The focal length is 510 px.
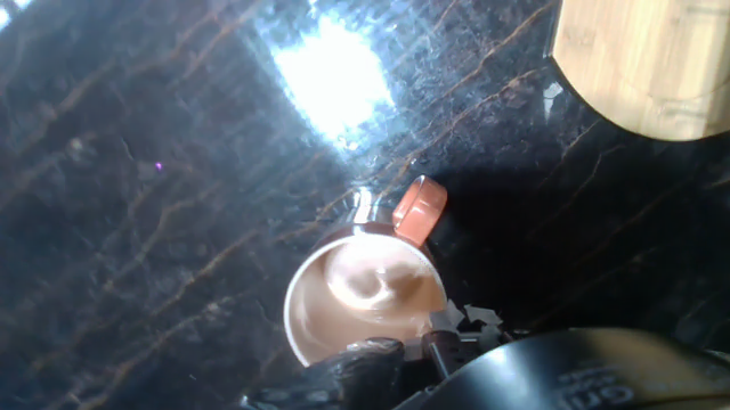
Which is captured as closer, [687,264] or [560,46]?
[560,46]

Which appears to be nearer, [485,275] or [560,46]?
[560,46]

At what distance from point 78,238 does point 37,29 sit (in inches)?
5.37

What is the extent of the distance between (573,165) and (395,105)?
0.13 meters

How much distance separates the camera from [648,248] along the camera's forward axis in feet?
1.18

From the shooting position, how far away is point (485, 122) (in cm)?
34.1

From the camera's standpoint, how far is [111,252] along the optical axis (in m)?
0.35

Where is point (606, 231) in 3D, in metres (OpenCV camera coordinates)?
(0.161, 0.016, 0.357)

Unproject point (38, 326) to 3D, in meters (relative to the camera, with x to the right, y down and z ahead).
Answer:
(-0.234, 0.083, 0.363)

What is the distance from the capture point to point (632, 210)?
1.164ft

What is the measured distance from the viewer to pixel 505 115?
340 mm

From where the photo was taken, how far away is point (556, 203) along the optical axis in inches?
13.89

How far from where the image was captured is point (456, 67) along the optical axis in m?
0.33

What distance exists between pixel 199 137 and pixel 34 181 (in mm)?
114

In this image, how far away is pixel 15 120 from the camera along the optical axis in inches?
13.20

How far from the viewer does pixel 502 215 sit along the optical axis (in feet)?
1.16

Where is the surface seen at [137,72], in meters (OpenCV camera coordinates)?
(-0.150, -0.087, 0.330)

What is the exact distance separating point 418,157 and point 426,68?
0.06 metres

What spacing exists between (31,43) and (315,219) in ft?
0.69

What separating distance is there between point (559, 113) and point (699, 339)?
0.649ft

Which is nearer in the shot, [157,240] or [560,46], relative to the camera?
[560,46]
